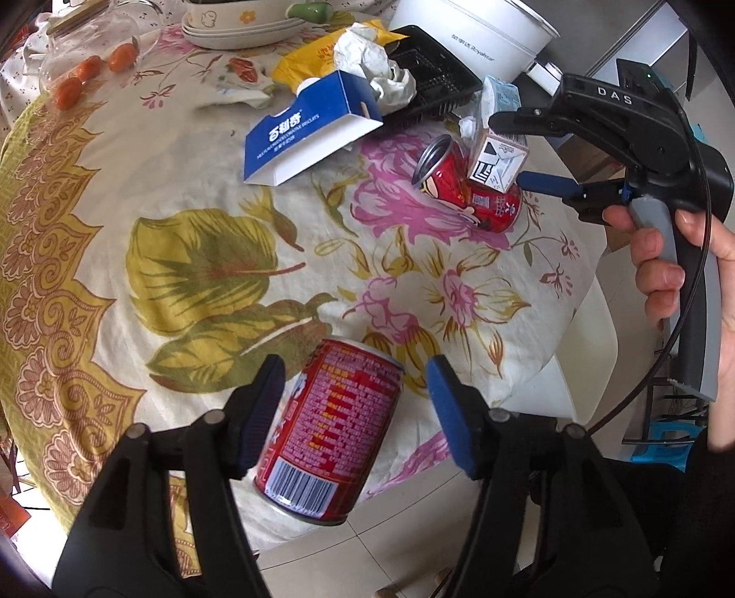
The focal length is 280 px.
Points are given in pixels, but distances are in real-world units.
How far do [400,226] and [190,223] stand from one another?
0.150 m

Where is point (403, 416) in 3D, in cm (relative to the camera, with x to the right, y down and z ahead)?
(3.1, 8.0, 16.4)

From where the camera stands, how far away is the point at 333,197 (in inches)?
7.77

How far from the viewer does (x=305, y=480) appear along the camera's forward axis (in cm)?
10.1

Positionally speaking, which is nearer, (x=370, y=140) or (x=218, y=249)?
(x=218, y=249)

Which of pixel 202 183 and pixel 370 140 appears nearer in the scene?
pixel 202 183

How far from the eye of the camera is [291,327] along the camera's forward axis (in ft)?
0.532

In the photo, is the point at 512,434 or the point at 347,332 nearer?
the point at 512,434

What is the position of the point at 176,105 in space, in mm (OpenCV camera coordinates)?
(-165, -170, 180)

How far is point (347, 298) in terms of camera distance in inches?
7.00

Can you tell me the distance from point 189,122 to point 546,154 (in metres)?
0.480

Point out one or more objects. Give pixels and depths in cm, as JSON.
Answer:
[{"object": "flowered tablecloth", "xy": [138, 192], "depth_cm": 15.2}, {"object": "black plastic tray", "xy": [431, 78], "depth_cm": 20.9}, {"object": "yellow wrapper", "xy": [303, 60], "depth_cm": 17.6}, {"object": "red drink can", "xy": [330, 428], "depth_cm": 11.2}, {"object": "blue biscuit box", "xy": [312, 133], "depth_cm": 14.0}, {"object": "carton", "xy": [499, 161], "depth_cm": 15.4}]

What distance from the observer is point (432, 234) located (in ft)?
0.688

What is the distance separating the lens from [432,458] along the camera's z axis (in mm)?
176

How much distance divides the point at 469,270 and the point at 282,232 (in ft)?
0.465

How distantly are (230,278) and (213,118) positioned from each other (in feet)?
0.490

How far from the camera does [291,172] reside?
6.92 inches

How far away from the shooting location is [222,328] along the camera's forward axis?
149 mm
